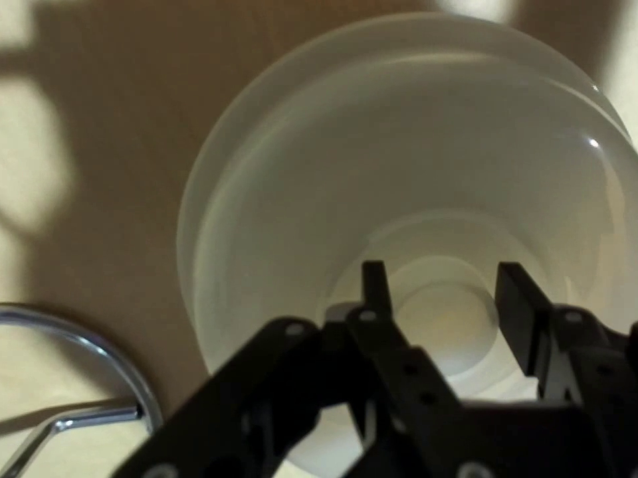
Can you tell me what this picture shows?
A black robotic gripper reaches over pale, translucent round bowls that look stacked, with a curved shiny metal object at the lower left.
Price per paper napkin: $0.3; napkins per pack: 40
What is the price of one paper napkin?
$0.3
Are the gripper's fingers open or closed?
Open, with a gap between them
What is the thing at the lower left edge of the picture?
A curved, shiny metal rod or wire
What's the camera's distance to the point near (427, 153), in millimeters? A rough figure will do. Format: JSON
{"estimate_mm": 158}
